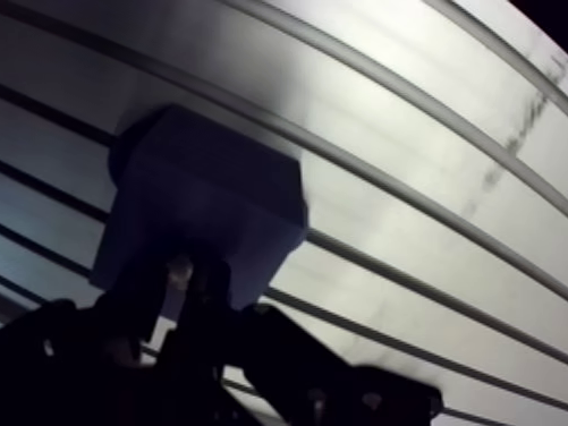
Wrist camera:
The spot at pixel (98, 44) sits 206 mm from the camera.
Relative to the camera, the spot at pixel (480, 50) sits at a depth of 200 mm.
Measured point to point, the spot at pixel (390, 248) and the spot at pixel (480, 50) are 128 mm apart.
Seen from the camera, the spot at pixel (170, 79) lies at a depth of 216 mm.
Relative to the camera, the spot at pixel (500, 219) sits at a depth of 248 mm.
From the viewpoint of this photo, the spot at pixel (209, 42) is 203 mm away.
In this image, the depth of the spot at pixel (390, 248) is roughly 258 mm.
